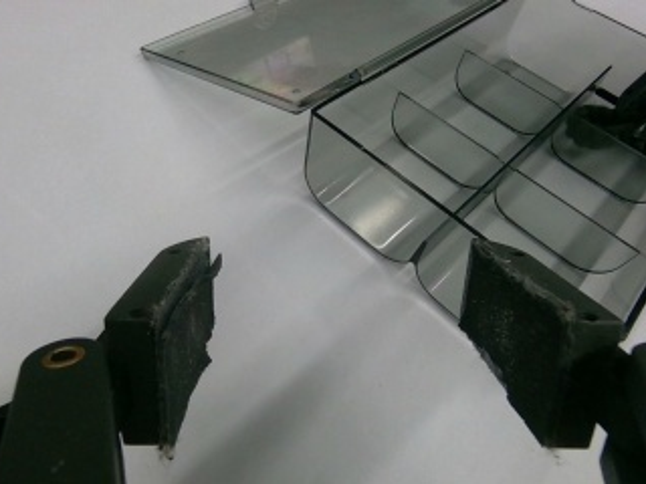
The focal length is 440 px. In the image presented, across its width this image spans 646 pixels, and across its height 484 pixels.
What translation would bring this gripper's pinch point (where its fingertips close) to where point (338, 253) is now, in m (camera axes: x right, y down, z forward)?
(0.002, -0.003, 0.069)

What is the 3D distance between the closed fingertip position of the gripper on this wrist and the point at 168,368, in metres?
0.05

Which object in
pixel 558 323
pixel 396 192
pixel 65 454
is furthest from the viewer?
pixel 396 192

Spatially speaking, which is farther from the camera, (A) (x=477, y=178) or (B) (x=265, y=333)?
(A) (x=477, y=178)

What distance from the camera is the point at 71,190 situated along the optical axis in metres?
0.18

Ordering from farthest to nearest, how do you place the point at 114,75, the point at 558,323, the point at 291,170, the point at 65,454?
the point at 114,75, the point at 291,170, the point at 558,323, the point at 65,454

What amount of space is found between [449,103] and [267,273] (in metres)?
0.15

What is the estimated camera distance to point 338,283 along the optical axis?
0.17 m

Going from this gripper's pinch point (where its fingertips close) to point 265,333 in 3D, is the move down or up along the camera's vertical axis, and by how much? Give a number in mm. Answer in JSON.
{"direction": "down", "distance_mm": 26}

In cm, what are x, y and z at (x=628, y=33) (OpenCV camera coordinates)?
(15.7, -10.8, 23.3)

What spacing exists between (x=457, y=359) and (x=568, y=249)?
0.263 ft

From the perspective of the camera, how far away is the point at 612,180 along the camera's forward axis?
23.0 cm

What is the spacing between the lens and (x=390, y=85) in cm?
19.7

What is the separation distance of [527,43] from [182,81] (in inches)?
8.08

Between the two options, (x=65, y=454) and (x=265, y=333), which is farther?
(x=265, y=333)

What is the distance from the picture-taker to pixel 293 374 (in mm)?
152

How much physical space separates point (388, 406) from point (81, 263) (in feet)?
0.41

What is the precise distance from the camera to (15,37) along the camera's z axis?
0.23m

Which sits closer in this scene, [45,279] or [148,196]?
[45,279]

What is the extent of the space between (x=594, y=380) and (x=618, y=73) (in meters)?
0.24

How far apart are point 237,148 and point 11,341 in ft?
0.40

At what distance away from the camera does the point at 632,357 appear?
2.58 inches

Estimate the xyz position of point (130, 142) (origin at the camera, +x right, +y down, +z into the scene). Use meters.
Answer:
(-0.090, -0.047, 0.200)

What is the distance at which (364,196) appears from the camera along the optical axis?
0.17m

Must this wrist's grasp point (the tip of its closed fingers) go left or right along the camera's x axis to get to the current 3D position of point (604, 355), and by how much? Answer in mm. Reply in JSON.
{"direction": "right", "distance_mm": 40}

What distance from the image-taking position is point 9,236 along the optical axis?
0.16 meters

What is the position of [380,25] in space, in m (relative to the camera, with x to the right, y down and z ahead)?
(0.037, -0.142, 0.288)
